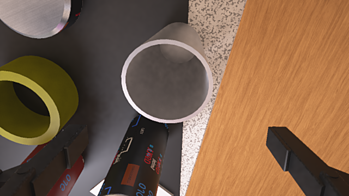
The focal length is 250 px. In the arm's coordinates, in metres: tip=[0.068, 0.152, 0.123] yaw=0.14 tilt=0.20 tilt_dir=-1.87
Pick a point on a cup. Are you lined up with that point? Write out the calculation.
Cup: pixel (168, 76)
Where the gripper would land: (189, 57)
Offset right in the picture ≈ -0.019 m
Offset up in the picture ≈ -0.010 m
Picture right, in the arm's axes = (cos(yaw), sin(yaw)) = (cos(0.14), sin(0.14)) = (0.990, 0.140)
Picture up, in the arm's axes = (-sin(yaw), cos(yaw)) = (-0.140, 0.990)
Move = offset right × picture right + offset up × picture up = -0.019 × (0.990, 0.140) + (-0.010) × (-0.140, 0.990) = (-0.017, -0.013) m
Goal = tip + move = (0.068, 0.152) + (-0.017, -0.013) = (0.051, 0.139) m
Length of the move = √((-0.017)² + (-0.013)²) = 0.021 m
Lined up (within 0.02 m)? 0.021 ≥ 0.02, so no
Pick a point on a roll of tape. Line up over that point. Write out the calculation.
Roll of tape: pixel (47, 87)
Where the gripper would land: (189, 57)
Offset right in the picture ≈ -0.149 m
Offset up in the picture ≈ -0.026 m
Picture right, in the arm's axes = (cos(yaw), sin(yaw)) = (cos(0.14), sin(0.14)) = (0.990, 0.140)
Picture up, in the arm's axes = (-sin(yaw), cos(yaw)) = (-0.140, 0.990)
Move = offset right × picture right + offset up × picture up = -0.149 × (0.990, 0.140) + (-0.026) × (-0.140, 0.990) = (-0.144, -0.047) m
Goal = tip + move = (0.068, 0.152) + (-0.144, -0.047) = (-0.076, 0.105) m
Length of the move = √((-0.144)² + (-0.047)²) = 0.151 m
Lined up before the move (within 0.02 m)? 0.151 ≥ 0.02, so no
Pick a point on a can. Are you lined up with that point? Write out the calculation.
Can: pixel (137, 160)
Where the gripper would land: (189, 57)
Offset right in the picture ≈ -0.042 m
Offset up in the picture ≈ -0.077 m
Picture right, in the arm's axes = (cos(yaw), sin(yaw)) = (cos(0.14), sin(0.14)) = (0.990, 0.140)
Picture up, in the arm's axes = (-sin(yaw), cos(yaw)) = (-0.140, 0.990)
Move = offset right × picture right + offset up × picture up = -0.042 × (0.990, 0.140) + (-0.077) × (-0.140, 0.990) = (-0.031, -0.082) m
Goal = tip + move = (0.068, 0.152) + (-0.031, -0.082) = (0.037, 0.070) m
Length of the move = √((-0.031)² + (-0.082)²) = 0.088 m
Lined up (within 0.02 m)? 0.088 ≥ 0.02, so no
